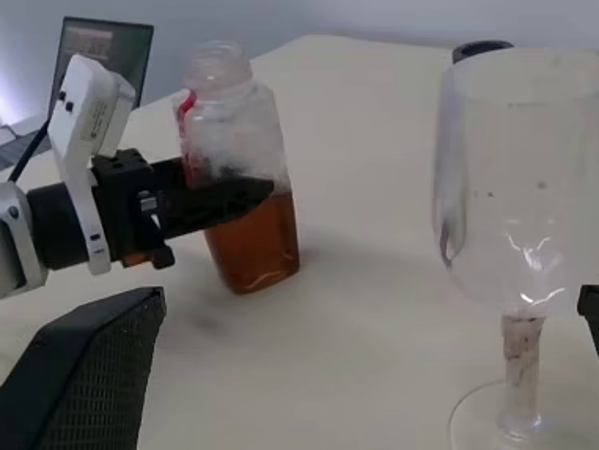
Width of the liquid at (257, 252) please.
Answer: 5.7 cm.
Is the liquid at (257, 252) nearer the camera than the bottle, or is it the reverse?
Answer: The bottle.
